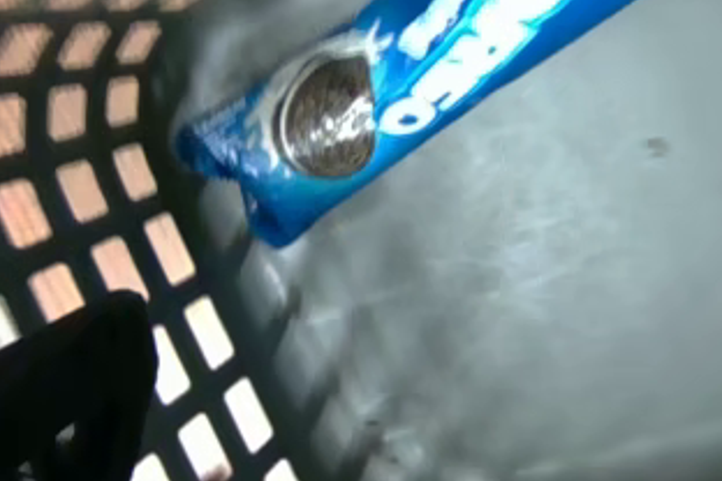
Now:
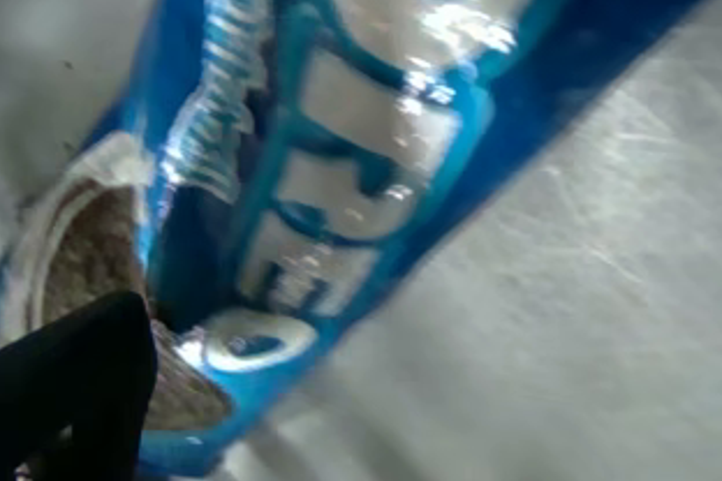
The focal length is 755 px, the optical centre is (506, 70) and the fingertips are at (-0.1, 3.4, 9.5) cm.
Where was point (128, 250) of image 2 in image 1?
[354, 78]
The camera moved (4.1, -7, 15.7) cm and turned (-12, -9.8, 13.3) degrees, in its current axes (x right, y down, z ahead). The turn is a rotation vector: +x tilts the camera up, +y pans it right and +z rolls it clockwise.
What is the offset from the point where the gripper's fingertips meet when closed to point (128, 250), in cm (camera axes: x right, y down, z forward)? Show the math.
In image 1: (354, 78)
Lens distortion: small
With the camera's turn undone = (354, 78) rotated by (12, 9.8, -13.3) degrees = (471, -60)
Shift in x = 471 - 128 = 343 px
Pixels from centre = 471 - 506 = -35 px
Depth = (focal length * move right - pixels from centre * move ahead) / shift = (755 * 4.1 - (-35) * 15.7) / 343 = (3095.5 - (-549.5)) / 343 = 3645 / 343 = 10.6 cm
Right of the camera = (x - centre x) * depth / focal length = (128 - 506) * 10.6 / 755 = -5.3 cm
Down from the camera = (y - centre y) * depth / focal length = (250 - 70) * 10.6 / 755 = 2.5 cm
From the fingertips = (right, down, depth) - fingertips = (-5.3, 2.5, 10.6) - (-0.1, 3.4, 9.5) = (-5.2, -0.9, 1.1) cm
Between the fingers? no
